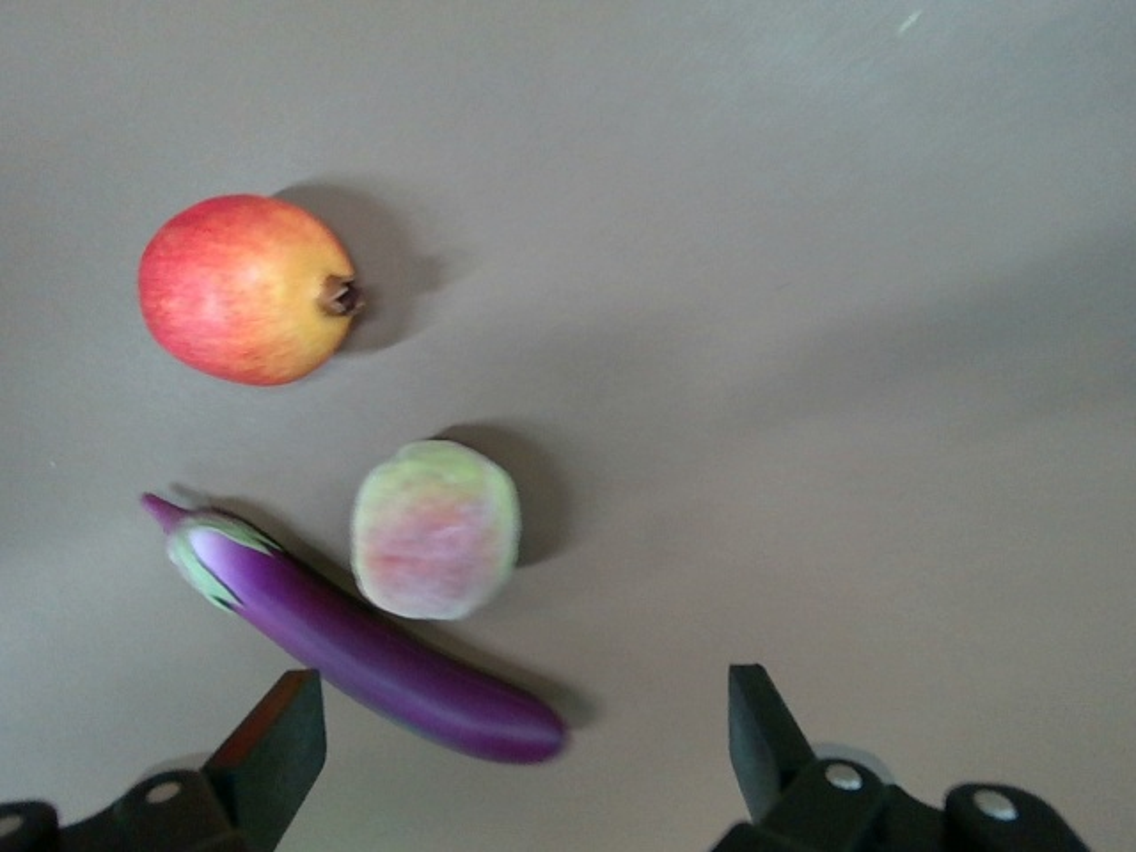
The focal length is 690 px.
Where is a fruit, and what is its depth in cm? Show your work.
Location: (435, 531)
Opposite edges: (435, 441), (435, 620)
Span in the image = 620 − 441 = 179 px
Physical span ≈ 7.6 cm
Depth = focal length × physical span / span in the image = 690 × 7.6 / 179 = 29.3 cm
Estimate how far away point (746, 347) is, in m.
0.292
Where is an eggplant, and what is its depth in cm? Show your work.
Location: (366, 639)
Opposite edges: (161, 526), (547, 760)
Span in the image = √((547 − 161)² + (760 − 526)²) = 451 px
Physical span ≈ 22.2 cm
Depth = focal length × physical span / span in the image = 690 × 22.2 / 451 = 34.0 cm
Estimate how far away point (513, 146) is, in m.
0.279
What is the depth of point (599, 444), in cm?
31.5
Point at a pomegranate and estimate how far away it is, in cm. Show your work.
Location: (245, 291)
Opposite edges: (197, 370), (299, 207)
Span in the image = √((299 − 197)² + (370 − 207)²) = 192 px
Physical span ≈ 7.4 cm
Depth = focal length × physical span / span in the image = 690 × 7.4 / 192 = 26.6 cm
